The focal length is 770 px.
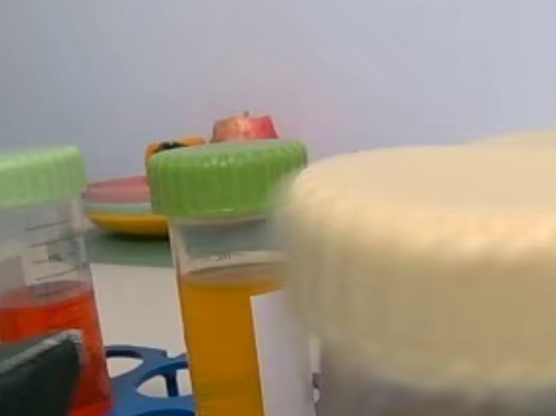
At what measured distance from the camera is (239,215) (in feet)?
0.473

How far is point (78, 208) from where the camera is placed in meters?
0.207

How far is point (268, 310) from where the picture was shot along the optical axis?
5.85 inches

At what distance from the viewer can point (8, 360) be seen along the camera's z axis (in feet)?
0.259

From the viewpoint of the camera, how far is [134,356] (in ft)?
0.840

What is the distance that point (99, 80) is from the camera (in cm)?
82.7

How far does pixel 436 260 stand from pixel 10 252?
6.05 inches

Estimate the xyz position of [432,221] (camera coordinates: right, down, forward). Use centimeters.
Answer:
(1.1, 0.1, 5.4)

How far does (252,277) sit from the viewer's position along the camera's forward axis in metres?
0.146

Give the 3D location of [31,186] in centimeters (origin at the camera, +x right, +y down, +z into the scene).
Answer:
(-6.1, -0.5, 19.1)

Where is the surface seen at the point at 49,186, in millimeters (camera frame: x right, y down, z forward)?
(-58, -5, 195)

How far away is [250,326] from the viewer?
14.9 cm

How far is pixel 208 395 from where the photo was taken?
15.5 cm
